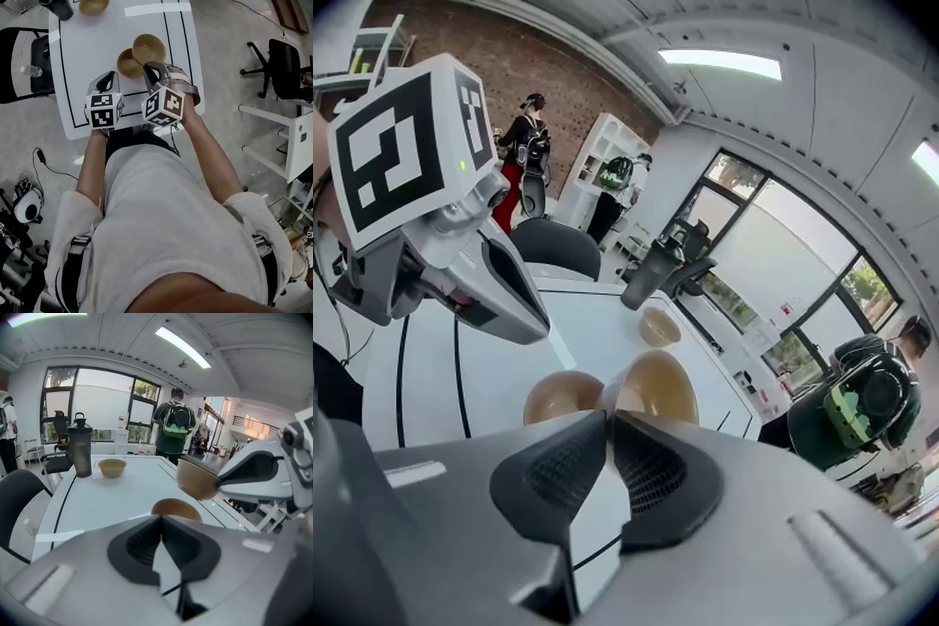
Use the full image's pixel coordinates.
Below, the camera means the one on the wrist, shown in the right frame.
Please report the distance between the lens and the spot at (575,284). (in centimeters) 46.7
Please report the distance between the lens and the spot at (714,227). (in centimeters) 279.2
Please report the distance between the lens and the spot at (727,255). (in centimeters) 274.3
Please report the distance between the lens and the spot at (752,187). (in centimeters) 227.2
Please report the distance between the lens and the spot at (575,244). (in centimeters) 79.8
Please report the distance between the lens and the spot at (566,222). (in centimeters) 262.7
